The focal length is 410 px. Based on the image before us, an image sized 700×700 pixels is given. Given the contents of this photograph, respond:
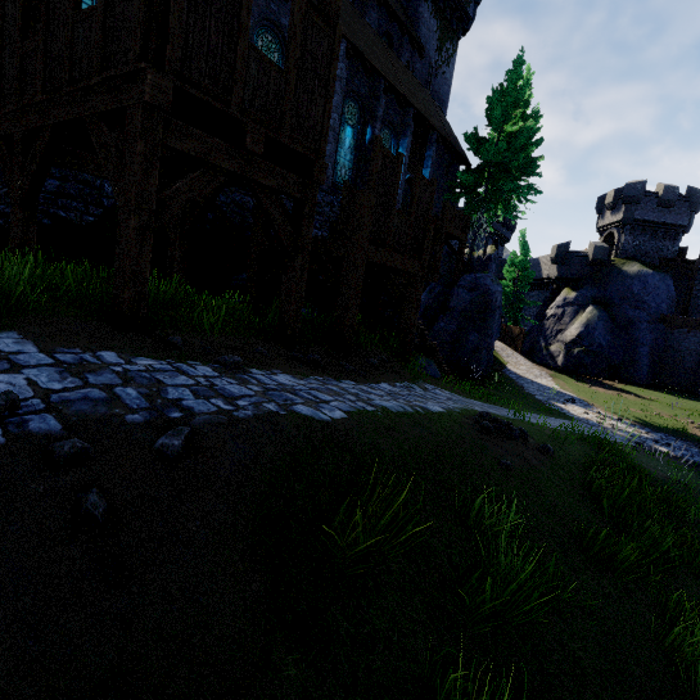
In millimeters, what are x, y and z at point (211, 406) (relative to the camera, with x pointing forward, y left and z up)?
(3623, 1206, -493)

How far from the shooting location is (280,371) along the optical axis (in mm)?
5793

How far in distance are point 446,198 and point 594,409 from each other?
15319 millimetres

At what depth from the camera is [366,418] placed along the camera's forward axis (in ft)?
15.1

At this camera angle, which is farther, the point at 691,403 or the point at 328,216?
the point at 691,403

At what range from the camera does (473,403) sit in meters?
10.5

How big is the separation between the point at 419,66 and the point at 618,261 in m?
25.0

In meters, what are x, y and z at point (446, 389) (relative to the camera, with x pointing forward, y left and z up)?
(11.73, -2.77, -1.14)

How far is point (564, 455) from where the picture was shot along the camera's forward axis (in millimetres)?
7747

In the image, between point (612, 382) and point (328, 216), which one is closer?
point (328, 216)

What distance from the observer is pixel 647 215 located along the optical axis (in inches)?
1434

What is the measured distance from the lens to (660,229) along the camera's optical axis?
1453 inches

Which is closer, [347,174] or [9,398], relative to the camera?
[9,398]

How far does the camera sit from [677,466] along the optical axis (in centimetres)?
1223

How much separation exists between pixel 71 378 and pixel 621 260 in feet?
145

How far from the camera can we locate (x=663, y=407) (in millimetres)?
23992

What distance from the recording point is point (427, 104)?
78.4 feet

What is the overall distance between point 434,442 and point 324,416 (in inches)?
65.3

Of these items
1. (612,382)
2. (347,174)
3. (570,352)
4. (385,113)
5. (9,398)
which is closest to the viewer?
(9,398)

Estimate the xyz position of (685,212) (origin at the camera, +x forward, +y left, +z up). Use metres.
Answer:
(36.07, -30.20, 12.36)

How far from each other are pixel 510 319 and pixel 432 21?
24.8m

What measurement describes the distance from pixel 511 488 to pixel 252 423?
3674 millimetres

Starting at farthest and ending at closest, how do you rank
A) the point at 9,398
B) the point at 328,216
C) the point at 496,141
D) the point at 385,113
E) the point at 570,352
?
1. the point at 570,352
2. the point at 496,141
3. the point at 385,113
4. the point at 328,216
5. the point at 9,398
